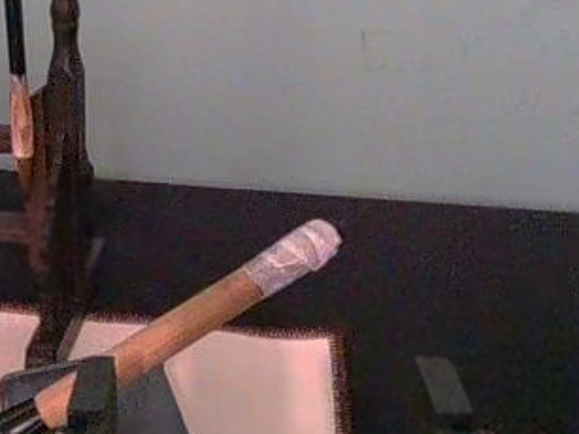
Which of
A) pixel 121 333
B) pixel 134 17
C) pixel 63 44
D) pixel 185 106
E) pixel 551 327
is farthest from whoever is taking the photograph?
pixel 185 106

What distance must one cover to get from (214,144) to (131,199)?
6.8cm

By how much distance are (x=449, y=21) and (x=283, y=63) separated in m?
0.107

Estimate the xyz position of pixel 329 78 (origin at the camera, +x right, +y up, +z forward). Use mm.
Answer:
(25, 91, 482)

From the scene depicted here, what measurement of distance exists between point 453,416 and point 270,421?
0.195 m

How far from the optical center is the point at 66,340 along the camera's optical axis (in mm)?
353

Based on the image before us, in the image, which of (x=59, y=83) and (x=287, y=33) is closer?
(x=59, y=83)

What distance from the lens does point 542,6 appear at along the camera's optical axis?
456 millimetres

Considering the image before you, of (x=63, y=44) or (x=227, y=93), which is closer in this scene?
(x=63, y=44)

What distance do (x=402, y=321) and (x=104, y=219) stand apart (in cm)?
19.5

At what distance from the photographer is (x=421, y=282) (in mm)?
439

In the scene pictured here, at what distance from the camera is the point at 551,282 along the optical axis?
0.449 metres

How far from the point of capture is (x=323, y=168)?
0.515 m

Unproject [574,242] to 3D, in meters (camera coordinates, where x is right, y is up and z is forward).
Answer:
(0.179, -0.015, 0.487)

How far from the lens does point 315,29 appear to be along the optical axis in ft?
1.525

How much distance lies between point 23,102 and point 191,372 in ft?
0.482

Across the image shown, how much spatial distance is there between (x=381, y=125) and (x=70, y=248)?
23.7 centimetres

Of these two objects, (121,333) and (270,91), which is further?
(270,91)

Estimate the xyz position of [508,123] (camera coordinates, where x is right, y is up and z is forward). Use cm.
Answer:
(14.3, 6.2, 49.7)

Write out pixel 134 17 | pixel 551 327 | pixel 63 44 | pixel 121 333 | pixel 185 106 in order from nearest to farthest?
pixel 63 44 → pixel 121 333 → pixel 551 327 → pixel 134 17 → pixel 185 106

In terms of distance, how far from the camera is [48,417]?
0.243 metres

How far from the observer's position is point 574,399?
37.0cm

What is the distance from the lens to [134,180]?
0.520m
